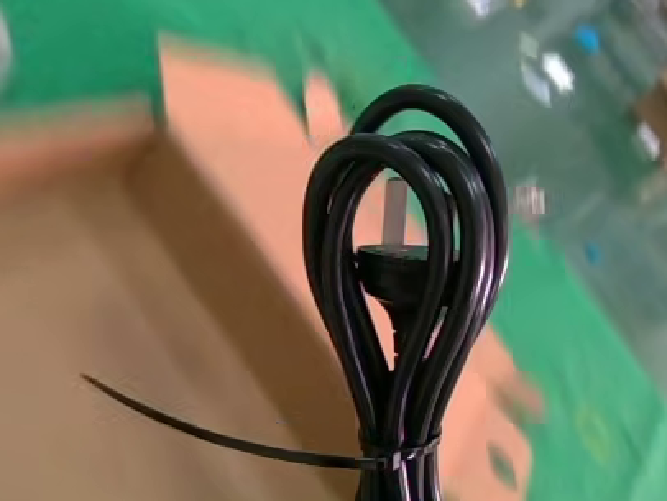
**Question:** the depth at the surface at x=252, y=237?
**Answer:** 32.7 cm

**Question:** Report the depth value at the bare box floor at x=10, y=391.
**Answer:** 25.8 cm

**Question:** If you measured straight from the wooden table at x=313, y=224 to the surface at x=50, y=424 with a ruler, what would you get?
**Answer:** I don't see any wooden table in this image.

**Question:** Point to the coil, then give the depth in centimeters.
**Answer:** x=404, y=266, 13.3 cm

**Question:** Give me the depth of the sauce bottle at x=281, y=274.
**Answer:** This image doesn't seem to have a sauce bottle in it.

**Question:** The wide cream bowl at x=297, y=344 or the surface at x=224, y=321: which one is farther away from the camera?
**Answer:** I can't see the wide cream bowl here.

